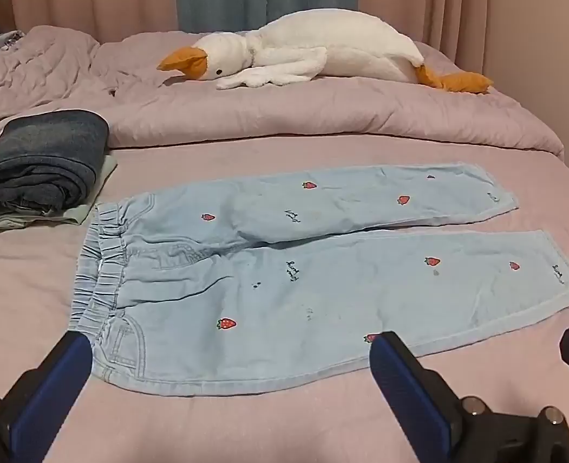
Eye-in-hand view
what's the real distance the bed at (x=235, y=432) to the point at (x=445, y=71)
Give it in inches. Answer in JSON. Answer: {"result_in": 47.0}
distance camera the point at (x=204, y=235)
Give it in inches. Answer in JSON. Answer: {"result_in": 15.3}
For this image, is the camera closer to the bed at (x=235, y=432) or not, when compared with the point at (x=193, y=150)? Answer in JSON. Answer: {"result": true}
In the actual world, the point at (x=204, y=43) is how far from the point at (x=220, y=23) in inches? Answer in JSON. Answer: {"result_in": 21.0}
